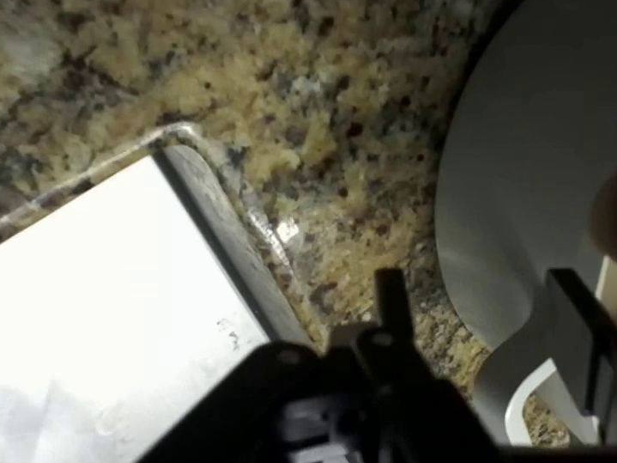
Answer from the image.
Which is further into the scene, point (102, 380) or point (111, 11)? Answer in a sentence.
For point (102, 380) versus point (111, 11), the deeper object is point (102, 380).
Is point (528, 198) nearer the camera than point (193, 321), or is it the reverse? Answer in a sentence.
Of point (528, 198) and point (193, 321), the one in front from the camera's view is point (528, 198).
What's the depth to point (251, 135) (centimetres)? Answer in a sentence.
Point (251, 135) has a depth from the camera of 24.1 cm.
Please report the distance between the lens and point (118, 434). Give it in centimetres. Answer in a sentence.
The image puts point (118, 434) at a depth of 43.5 cm.
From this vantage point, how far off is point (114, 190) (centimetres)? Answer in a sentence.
Along the camera's viewing axis, point (114, 190) is 38.1 cm out.
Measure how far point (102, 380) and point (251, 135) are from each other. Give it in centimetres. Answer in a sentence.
The distance separating point (102, 380) and point (251, 135) is roughly 24.7 cm.
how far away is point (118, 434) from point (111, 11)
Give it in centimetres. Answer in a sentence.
A straight line from point (111, 11) to point (118, 434) would be 31.4 cm long.
